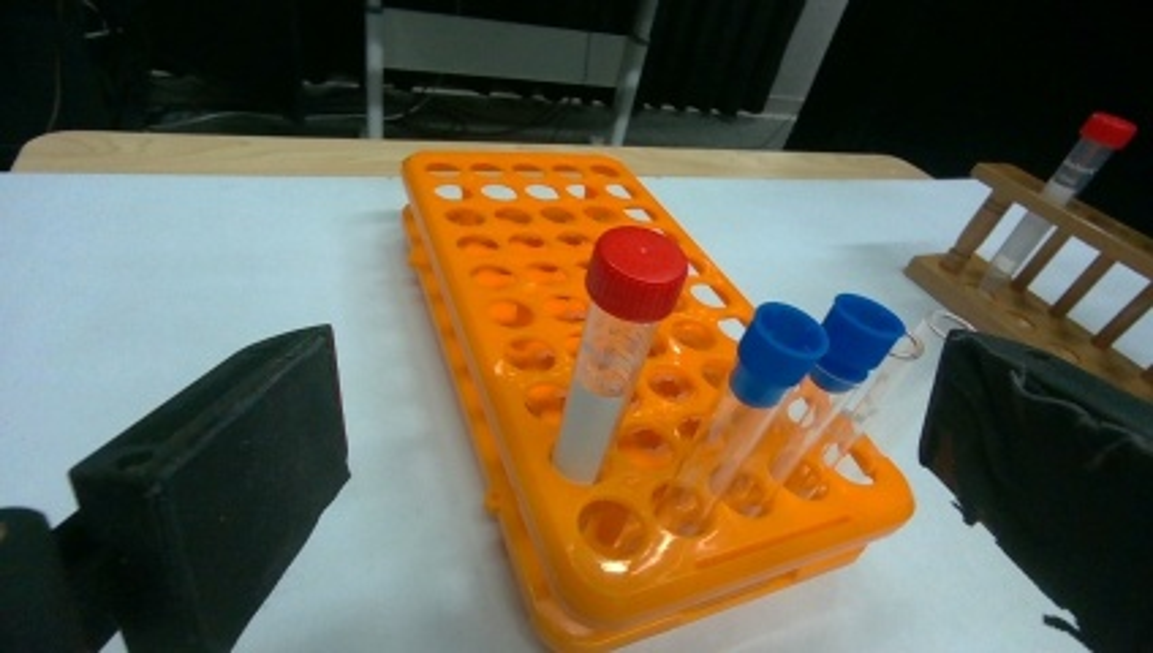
When the wooden rack @ (1010, 314) is moved to the red cap @ (637, 265), does it go right or left in the photo?
(A) right
(B) left
(B) left
The orange rack @ (509, 210) stays put; if you carried the wooden rack @ (1010, 314) there, would you move it right or left across the image?
(A) left
(B) right
(A) left
If the gripper fingers can only open to 3cm, is the red cap @ (637, 265) too wide to fit between them?
(A) Yes
(B) No
(B) No
Relative to the red cap @ (637, 265), is the orange rack @ (509, 210) farther from or closer to the camera?
(A) farther
(B) closer
(A) farther
If the robot picked up the wooden rack @ (1010, 314) and carried it over to the orange rack @ (509, 210), would it move up or down in the image?
(A) down
(B) up
(B) up
If the wooden rack @ (1010, 314) is the reference, is the red cap @ (637, 265) closer to the camera or farther away?
(A) closer
(B) farther
(A) closer
